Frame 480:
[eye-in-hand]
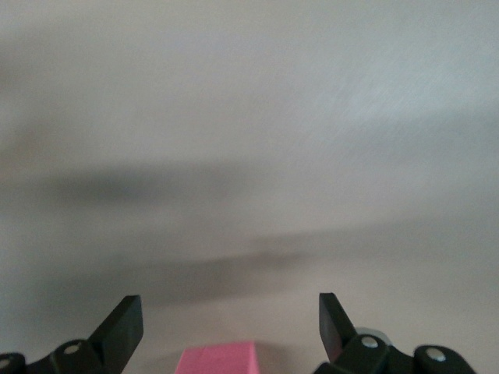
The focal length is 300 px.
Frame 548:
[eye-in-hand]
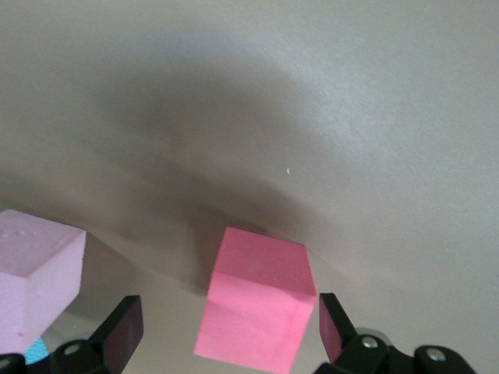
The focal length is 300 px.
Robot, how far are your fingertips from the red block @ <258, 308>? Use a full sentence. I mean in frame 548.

From the end effector fingertips to the red block @ <258, 308> it is 1.7 cm.

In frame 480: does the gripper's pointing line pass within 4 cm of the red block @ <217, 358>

no

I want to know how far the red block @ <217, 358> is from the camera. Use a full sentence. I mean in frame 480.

Relative to the camera, the red block @ <217, 358> sits at a depth of 24.6 cm.

